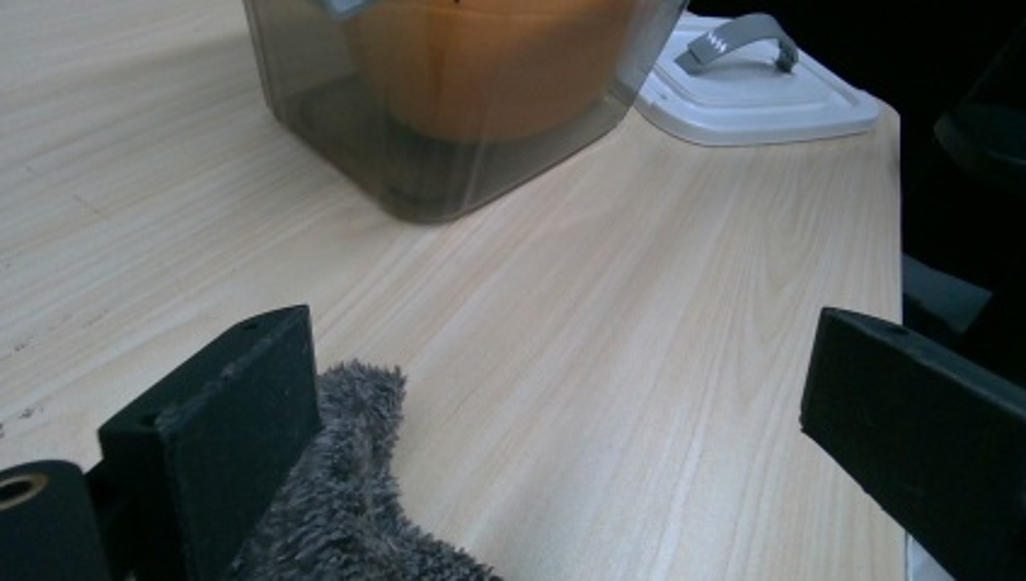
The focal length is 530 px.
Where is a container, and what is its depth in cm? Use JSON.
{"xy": [444, 93], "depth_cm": 19.4}
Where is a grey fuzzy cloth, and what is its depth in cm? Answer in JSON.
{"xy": [337, 533], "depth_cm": 11.5}
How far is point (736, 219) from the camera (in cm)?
30.5
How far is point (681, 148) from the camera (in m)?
0.343
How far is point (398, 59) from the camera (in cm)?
18.7
